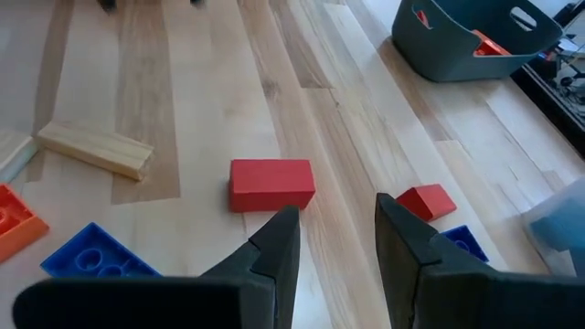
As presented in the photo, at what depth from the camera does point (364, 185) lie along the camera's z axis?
0.269 metres

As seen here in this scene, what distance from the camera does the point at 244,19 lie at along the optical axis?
370 mm

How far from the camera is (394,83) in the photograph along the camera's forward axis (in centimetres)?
37.1

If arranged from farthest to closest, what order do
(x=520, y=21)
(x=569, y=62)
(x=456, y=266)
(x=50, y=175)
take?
(x=569, y=62), (x=520, y=21), (x=50, y=175), (x=456, y=266)

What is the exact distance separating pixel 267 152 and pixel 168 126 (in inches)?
3.43

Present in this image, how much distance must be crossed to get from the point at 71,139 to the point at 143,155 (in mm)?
51

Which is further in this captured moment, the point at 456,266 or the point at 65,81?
the point at 65,81

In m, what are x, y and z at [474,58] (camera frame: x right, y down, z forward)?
(0.217, -0.131, 0.358)

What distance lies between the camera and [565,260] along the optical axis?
256 mm

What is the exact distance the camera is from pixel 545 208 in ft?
0.894

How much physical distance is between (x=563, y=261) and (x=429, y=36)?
27.4cm

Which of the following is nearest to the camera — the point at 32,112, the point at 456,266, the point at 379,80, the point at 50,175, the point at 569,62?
the point at 456,266

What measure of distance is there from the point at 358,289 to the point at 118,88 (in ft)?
0.864

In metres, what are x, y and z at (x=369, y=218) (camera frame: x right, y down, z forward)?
(0.062, 0.045, 0.251)

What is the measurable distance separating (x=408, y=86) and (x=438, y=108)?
0.046 meters

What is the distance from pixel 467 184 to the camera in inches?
11.94

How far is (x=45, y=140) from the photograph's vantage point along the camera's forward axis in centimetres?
20.8

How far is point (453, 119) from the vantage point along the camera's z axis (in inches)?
14.18

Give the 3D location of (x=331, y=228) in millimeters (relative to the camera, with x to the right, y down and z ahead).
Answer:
(28, 51, 237)

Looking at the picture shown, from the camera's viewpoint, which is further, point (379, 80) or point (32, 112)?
point (379, 80)

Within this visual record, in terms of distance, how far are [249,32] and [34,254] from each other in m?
0.298

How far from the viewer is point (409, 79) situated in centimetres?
38.5
